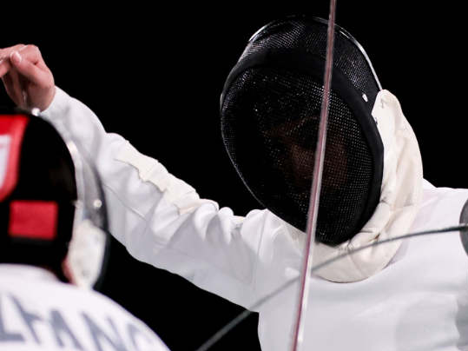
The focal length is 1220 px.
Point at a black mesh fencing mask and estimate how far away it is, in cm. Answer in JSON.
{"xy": [293, 121], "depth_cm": 167.2}
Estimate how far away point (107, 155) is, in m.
1.820
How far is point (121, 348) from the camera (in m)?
1.143
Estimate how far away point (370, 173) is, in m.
1.627
